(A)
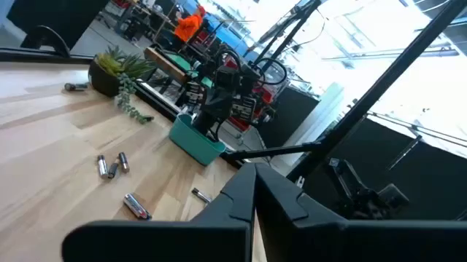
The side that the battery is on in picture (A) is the left.
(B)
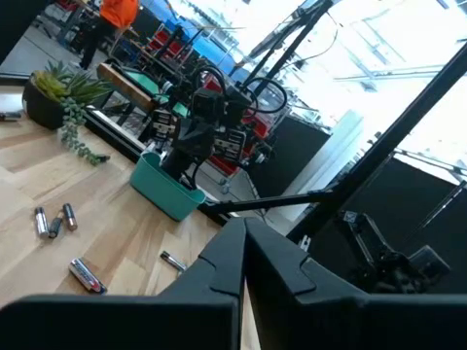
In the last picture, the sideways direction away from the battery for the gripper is right.
